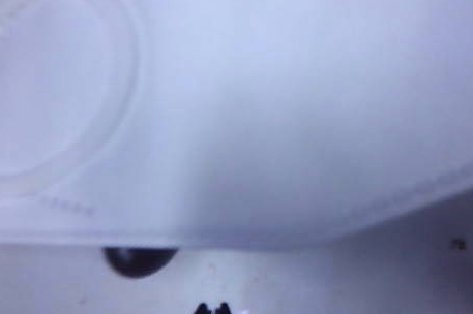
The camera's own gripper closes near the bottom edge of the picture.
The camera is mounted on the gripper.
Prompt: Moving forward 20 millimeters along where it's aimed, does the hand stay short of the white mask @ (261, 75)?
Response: Yes

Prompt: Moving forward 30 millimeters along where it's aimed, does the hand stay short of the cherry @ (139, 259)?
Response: No

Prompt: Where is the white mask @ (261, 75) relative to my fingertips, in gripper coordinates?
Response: Right 9 millimeters, up 31 millimeters and forward 44 millimeters

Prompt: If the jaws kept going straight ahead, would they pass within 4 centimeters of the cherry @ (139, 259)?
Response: Yes

